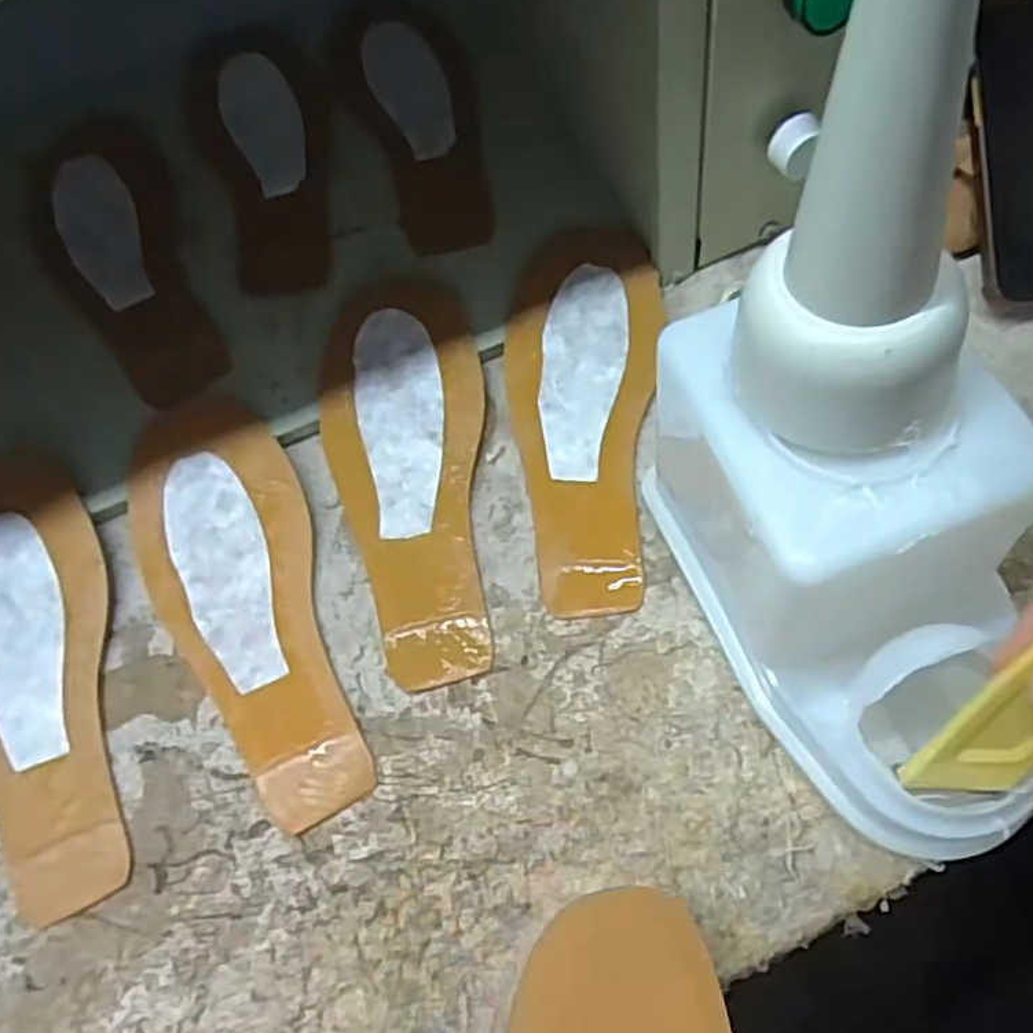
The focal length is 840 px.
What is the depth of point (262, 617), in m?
0.380
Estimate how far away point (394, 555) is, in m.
0.399
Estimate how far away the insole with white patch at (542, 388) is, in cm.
41.1
